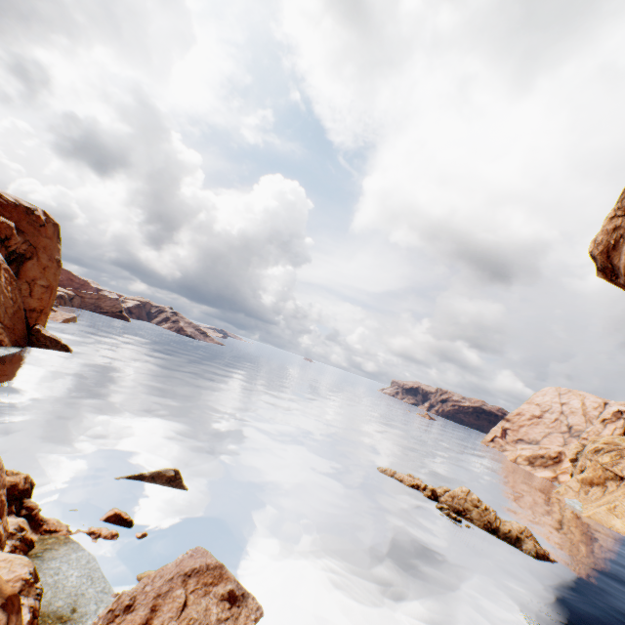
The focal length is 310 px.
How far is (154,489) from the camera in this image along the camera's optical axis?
19562 mm

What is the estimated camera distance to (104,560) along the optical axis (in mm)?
13383

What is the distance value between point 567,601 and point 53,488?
34.9 m

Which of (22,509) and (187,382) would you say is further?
(187,382)

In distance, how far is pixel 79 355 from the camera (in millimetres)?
45750

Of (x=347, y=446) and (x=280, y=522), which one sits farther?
(x=347, y=446)

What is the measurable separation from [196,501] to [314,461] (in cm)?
1707

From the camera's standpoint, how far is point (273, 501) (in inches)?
903

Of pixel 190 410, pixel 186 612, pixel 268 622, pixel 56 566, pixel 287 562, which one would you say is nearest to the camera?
pixel 186 612

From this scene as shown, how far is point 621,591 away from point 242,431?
3790 cm

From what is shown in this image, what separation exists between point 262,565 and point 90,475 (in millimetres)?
11628

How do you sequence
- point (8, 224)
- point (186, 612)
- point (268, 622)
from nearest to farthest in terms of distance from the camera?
point (186, 612) < point (268, 622) < point (8, 224)

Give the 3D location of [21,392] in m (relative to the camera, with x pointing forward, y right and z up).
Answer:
(27.19, -25.28, -6.92)

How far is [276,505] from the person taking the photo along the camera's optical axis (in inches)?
886

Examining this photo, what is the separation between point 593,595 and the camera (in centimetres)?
2492

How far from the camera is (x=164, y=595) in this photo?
1091 cm

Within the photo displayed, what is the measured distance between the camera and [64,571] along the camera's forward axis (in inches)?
468

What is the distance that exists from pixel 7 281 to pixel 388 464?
55.3m

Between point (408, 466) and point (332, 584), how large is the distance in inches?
1290

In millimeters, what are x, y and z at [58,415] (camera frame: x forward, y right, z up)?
(25109, -20441, -8278)

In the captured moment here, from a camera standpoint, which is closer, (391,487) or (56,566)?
(56,566)

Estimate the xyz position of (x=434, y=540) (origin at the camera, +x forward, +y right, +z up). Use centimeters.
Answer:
(2517, 979, -1837)

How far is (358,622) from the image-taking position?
47.8 ft
